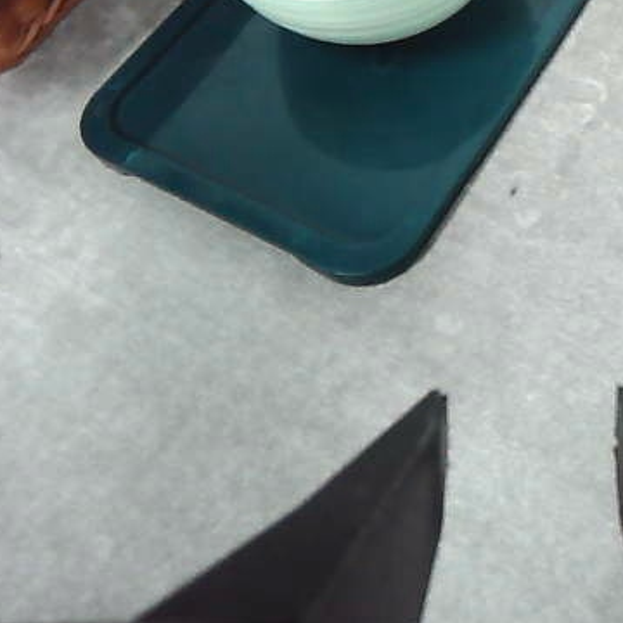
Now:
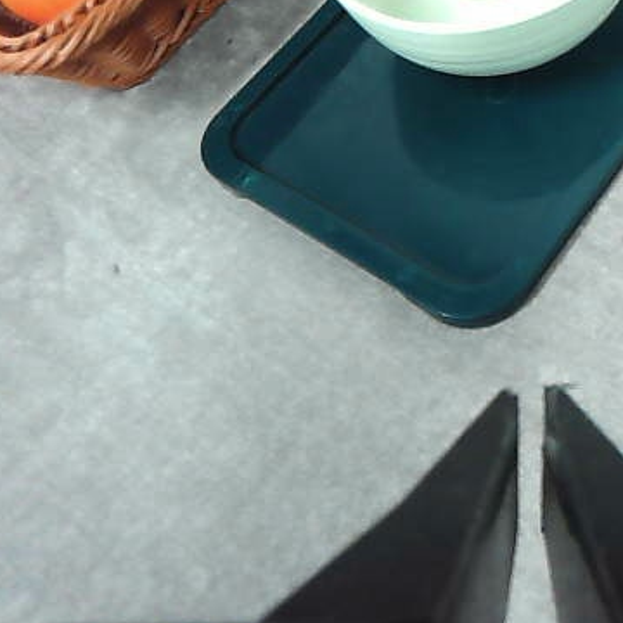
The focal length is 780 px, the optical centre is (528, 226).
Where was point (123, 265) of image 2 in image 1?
[5, 249]
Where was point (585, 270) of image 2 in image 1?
[475, 225]
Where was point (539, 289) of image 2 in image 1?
[431, 245]
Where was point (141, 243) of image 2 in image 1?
[22, 226]
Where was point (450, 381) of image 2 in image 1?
[348, 337]
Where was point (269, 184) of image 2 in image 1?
[154, 159]
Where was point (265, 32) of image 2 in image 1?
[142, 11]
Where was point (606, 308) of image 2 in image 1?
[495, 258]
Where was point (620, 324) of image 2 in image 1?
[509, 271]
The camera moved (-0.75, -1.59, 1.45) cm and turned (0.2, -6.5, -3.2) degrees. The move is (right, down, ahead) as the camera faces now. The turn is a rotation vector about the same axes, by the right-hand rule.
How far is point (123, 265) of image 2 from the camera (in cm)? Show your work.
In image 1: (5, 249)
Lens distortion: small
Corrected for the turn = (5, 249) rotated by (-0.2, 6.5, 3.2) degrees = (124, 225)
Parallax in y = 225 - 265 = -40 px
Pixels from centre = 225 - 226 = -1 px
Depth = (focal length · move down - pixels from centre · move ahead) / parallax = (780 · (-1.59) - (-1) · 1.45) / (-40) = (-1240.2 - (-1.45)) / (-40) = -1238.75 / (-40) = 31.0 cm
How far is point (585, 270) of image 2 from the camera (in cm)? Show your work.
In image 1: (475, 225)
Lens distortion: small
Corrected for the turn = (475, 225) rotated by (-0.2, 6.5, 3.2) degrees = (564, 227)
Parallax in y = 227 - 270 = -43 px
Pixels from centre = 227 - 226 = 1 px
Depth = (focal length · move down - pixels from centre · move ahead) / parallax = (780 · (-1.59) - 1 · 1.45) / (-43) = (-1240.2 - 1.45) / (-43) = -1241.65 / (-43) = 28.9 cm
